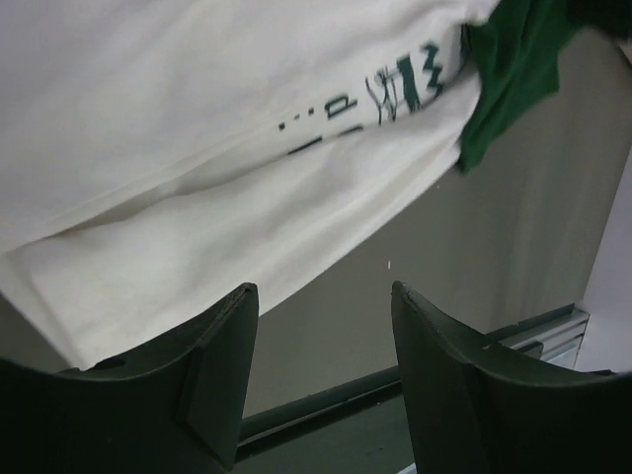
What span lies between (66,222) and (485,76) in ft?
1.090

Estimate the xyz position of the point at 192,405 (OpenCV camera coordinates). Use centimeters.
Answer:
(-2.6, 3.4, 7.7)

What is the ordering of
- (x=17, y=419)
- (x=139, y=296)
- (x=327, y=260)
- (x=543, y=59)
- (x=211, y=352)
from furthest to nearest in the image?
(x=543, y=59), (x=327, y=260), (x=139, y=296), (x=211, y=352), (x=17, y=419)

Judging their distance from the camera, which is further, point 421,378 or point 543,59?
point 543,59

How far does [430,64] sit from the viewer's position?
0.986 feet

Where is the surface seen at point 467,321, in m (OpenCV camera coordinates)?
(0.183, 0.104, 0.479)

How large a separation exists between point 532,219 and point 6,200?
54.0 centimetres

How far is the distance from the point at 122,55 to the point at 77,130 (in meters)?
0.043

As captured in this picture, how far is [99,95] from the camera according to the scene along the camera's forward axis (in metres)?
0.185

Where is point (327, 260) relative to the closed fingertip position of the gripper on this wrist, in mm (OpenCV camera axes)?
(4, -1, 158)

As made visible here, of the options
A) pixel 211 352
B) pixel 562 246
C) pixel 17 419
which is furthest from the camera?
pixel 562 246

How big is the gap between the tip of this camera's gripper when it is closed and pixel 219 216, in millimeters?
118

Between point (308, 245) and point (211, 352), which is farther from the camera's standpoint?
point (308, 245)

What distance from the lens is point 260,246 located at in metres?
0.266

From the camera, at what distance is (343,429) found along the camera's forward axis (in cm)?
38.7

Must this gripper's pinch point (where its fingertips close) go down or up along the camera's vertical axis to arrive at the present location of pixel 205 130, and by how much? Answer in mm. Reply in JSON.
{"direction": "up", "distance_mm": 81}

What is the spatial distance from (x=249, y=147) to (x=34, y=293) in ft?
0.462

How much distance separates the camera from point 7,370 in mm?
37

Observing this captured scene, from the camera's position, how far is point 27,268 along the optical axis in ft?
0.613

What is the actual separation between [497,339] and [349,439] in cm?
28.1

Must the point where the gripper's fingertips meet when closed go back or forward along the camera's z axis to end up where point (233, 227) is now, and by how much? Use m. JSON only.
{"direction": "forward", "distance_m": 0.101}

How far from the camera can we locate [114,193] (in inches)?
7.96

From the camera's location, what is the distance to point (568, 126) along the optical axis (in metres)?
0.492

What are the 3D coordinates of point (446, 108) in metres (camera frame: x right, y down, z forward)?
(0.109, -0.112, 0.332)

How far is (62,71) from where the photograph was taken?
17.4cm

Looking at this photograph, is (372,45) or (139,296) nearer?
(139,296)

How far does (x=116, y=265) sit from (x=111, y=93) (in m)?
0.090
